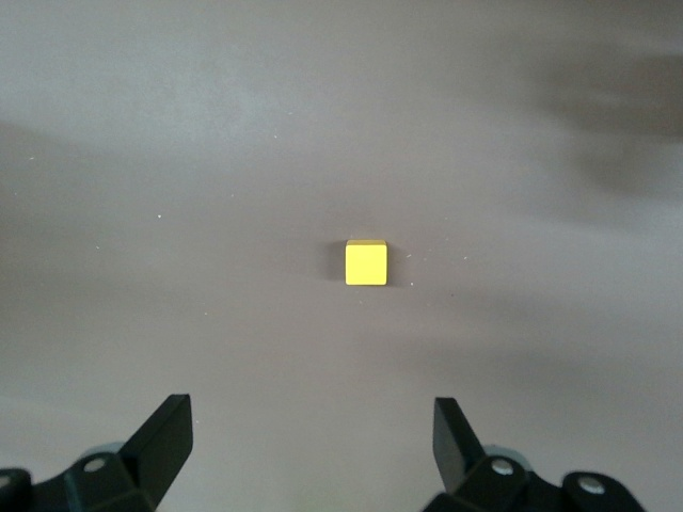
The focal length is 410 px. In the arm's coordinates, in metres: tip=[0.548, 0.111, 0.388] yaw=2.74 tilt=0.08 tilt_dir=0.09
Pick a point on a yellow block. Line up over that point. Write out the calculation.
Yellow block: at (366, 255)
Going straight down, the gripper lands at: (352, 262)
Error right in the image ≈ 0.016 m
Error up in the image ≈ 0.008 m
Image right, in the arm's axes = (cos(yaw), sin(yaw)) = (cos(2.74), sin(2.74)) = (-0.920, 0.391)
Image up, in the arm's axes = (-sin(yaw), cos(yaw)) = (-0.391, -0.920)
Move = error right × image right + error up × image up = 0.016 × (-0.920, 0.391) + 0.008 × (-0.391, -0.920) = (-0.018, -0.001) m
Target = tip + move = (0.548, 0.111) + (-0.018, -0.001) = (0.530, 0.110) m
Length of the move = √((-0.018)² + (-0.001)²) = 0.018 m
Lined up before moving (within 0.02 m)? 0.018 < 0.02, so yes
